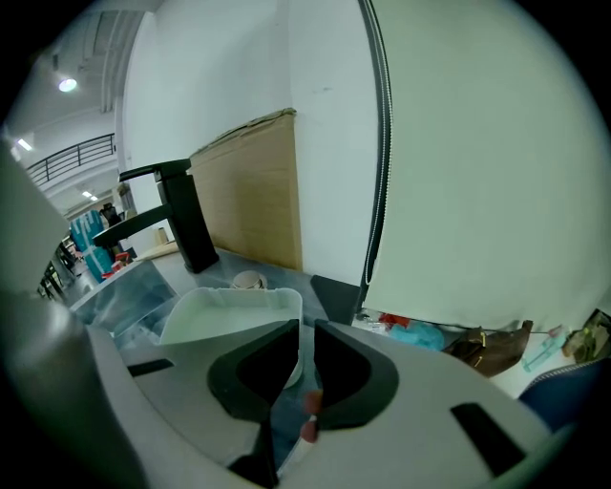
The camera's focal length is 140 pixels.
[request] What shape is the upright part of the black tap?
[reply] A tall, straight-sided column
[request] From where this photo was taken, how far away is point (221, 251) (m)?
[reply] The camera sees point (221, 251) at a depth of 0.267 m.
[request] depth of point (412, 335)
(Unit: m)
[reply] Measured from the camera, point (412, 335) is 0.369 m away.
[request] Is it more than 0.2 m from the camera to point (190, 153)?
[reply] Yep.
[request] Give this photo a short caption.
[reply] Robot gripper facing a sink area
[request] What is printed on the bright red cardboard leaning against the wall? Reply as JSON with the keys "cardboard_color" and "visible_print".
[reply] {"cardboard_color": "brown, not bright red", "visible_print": null}
[request] For this image, determine the depth of the dish located at (229, 321). (Unit: m)
[reply] From where the picture was taken, the dish located at (229, 321) is about 0.132 m away.
